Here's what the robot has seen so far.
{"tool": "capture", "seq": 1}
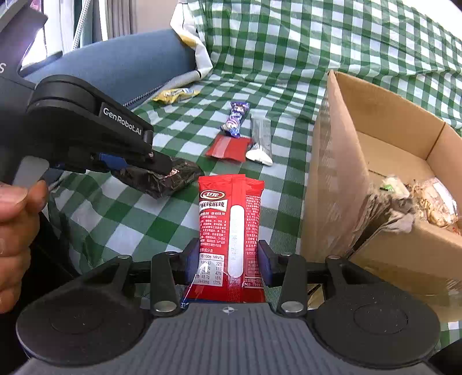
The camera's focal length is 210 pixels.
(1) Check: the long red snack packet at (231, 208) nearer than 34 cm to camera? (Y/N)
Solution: Y
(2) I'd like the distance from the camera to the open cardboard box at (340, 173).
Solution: The open cardboard box at (340, 173) lies at roughly 13.0 cm from the camera.
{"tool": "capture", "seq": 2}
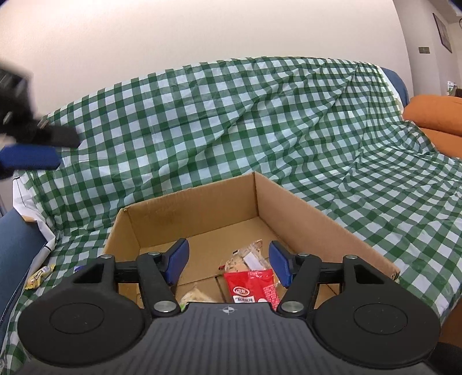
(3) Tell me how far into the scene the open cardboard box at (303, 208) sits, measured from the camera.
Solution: Relative to the camera, the open cardboard box at (303, 208) sits at a depth of 28.4 cm.
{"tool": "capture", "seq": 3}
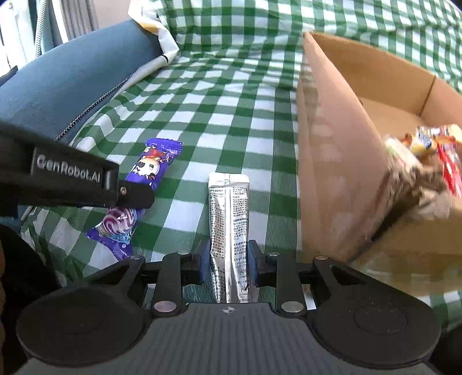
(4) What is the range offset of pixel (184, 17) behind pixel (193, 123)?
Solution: The additional distance from the camera to pixel (184, 17), beyond pixel (193, 123), is 13.3 cm.
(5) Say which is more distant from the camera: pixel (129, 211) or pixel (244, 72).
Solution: Of pixel (129, 211) and pixel (244, 72), the one with the larger depth is pixel (244, 72).
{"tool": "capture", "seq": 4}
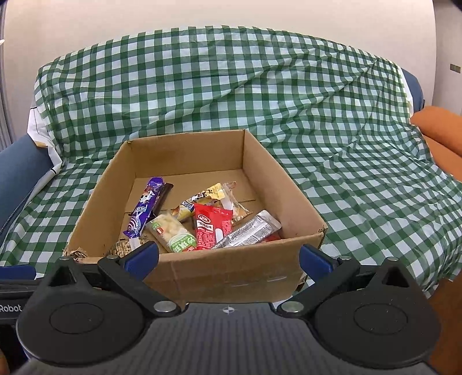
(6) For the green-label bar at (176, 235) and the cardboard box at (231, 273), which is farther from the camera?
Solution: Measured from the camera, the farther of the green-label bar at (176, 235) and the cardboard box at (231, 273) is the green-label bar.
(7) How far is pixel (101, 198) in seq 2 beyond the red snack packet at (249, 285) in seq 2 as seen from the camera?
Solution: Behind the red snack packet at (249, 285) in seq 2, at a greater camera distance, sits pixel (101, 198) in seq 2, by 33.5 cm.
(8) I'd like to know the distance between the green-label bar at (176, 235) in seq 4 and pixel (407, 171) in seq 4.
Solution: The direct distance between the green-label bar at (176, 235) in seq 4 and pixel (407, 171) in seq 4 works out to 80.5 cm.
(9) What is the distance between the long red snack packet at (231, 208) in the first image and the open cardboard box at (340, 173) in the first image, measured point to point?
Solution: The distance of the long red snack packet at (231, 208) in the first image from the open cardboard box at (340, 173) in the first image is about 8.2 cm.
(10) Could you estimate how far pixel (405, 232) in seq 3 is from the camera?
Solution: Pixel (405, 232) in seq 3 is at a depth of 6.1 cm.
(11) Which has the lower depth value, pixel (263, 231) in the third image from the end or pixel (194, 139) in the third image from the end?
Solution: Depth-wise, of pixel (263, 231) in the third image from the end and pixel (194, 139) in the third image from the end, the nearer is pixel (263, 231) in the third image from the end.
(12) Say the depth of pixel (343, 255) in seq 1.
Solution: The distance from the camera to pixel (343, 255) in seq 1 is 10.6 cm.
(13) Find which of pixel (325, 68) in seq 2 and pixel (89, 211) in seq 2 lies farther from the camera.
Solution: Between pixel (325, 68) in seq 2 and pixel (89, 211) in seq 2, the one lying at greater depth is pixel (325, 68) in seq 2.
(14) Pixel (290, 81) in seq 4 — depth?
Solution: Along the camera's viewing axis, pixel (290, 81) in seq 4 is 69.2 cm out.
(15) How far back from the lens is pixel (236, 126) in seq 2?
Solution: As far as I can tell, pixel (236, 126) in seq 2 is 66.3 cm from the camera.
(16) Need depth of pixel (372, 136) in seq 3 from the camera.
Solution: Along the camera's viewing axis, pixel (372, 136) in seq 3 is 6.8 cm out.
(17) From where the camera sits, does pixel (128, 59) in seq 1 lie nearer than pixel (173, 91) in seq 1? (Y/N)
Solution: Y
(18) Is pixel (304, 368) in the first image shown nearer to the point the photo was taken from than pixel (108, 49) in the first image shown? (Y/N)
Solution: Y
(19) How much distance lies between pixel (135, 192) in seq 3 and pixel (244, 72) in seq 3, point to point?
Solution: The vector from pixel (135, 192) in seq 3 to pixel (244, 72) in seq 3 has a length of 39.1 cm.
